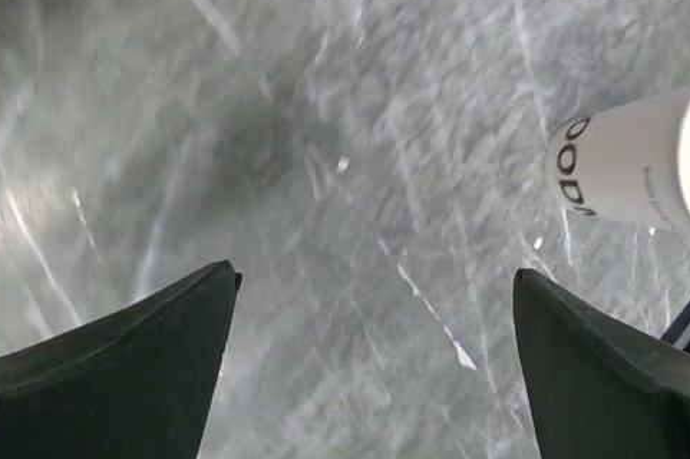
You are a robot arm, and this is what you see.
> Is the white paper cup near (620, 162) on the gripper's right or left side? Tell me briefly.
Measured against the claw, the white paper cup near (620, 162) lies right.
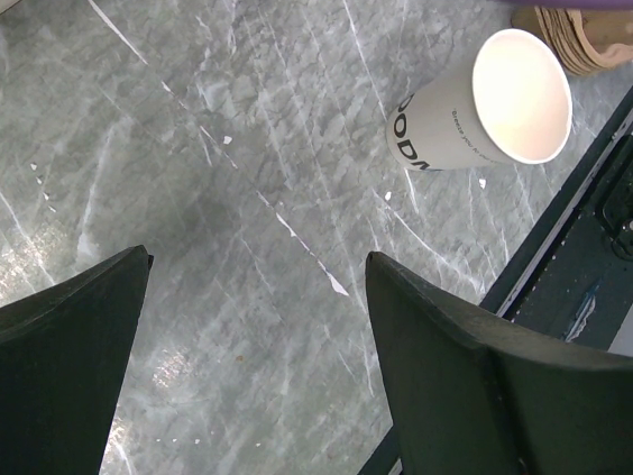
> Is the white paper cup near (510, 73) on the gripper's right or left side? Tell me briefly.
Measured against the claw, the white paper cup near (510, 73) lies right.
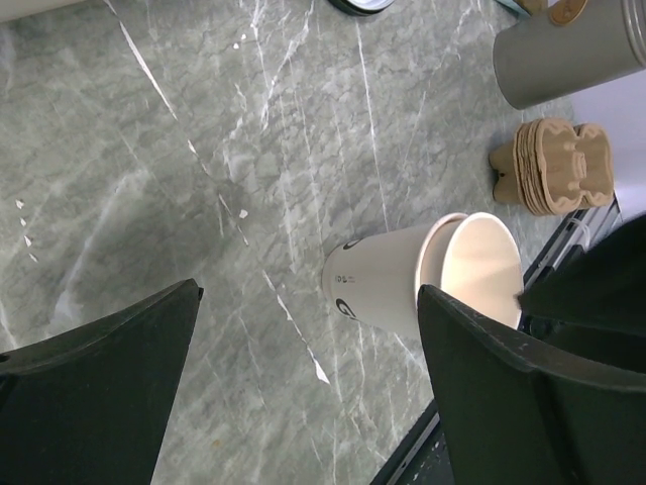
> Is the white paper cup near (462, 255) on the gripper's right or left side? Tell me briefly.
Measured against the claw, the white paper cup near (462, 255) lies right.
